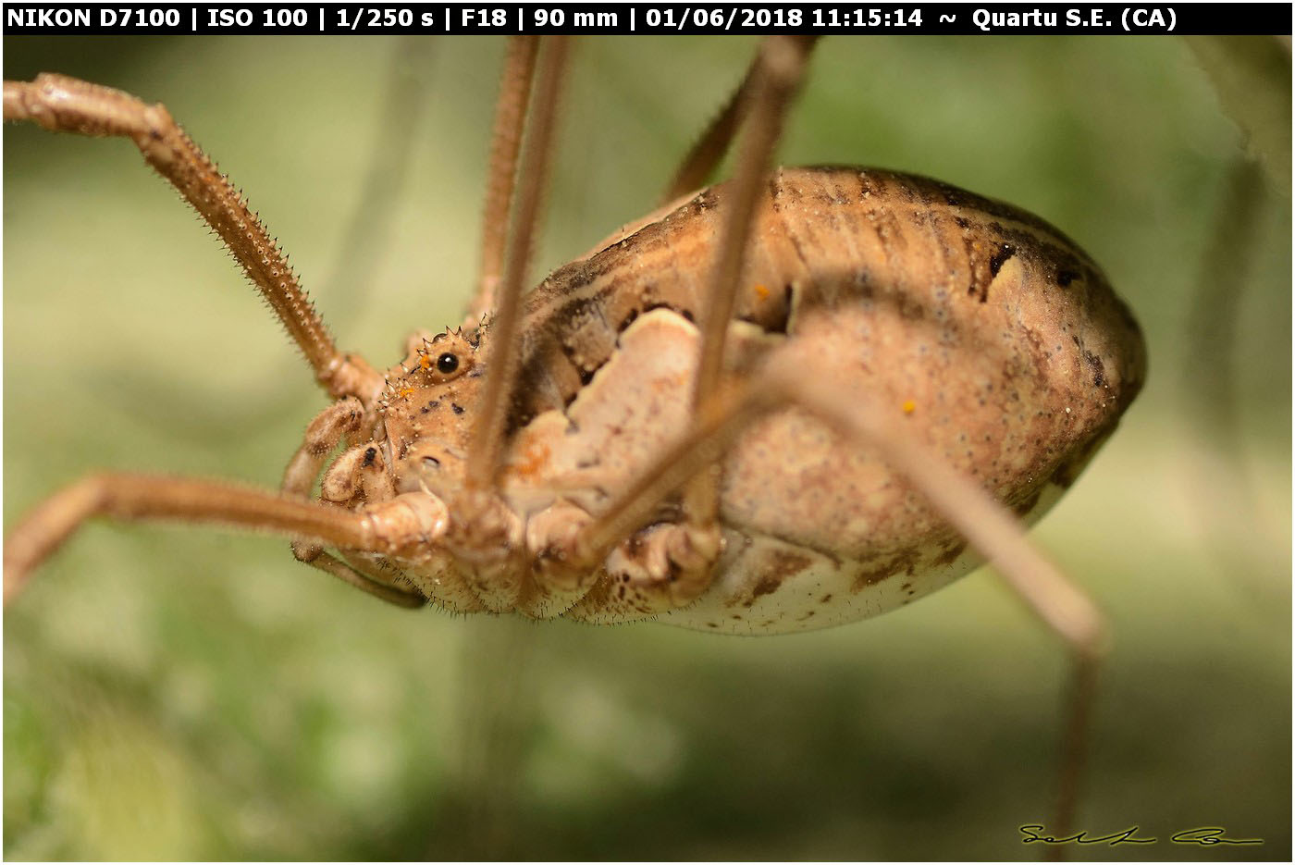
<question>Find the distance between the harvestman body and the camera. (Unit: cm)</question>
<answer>approx. 1.7 cm</answer>
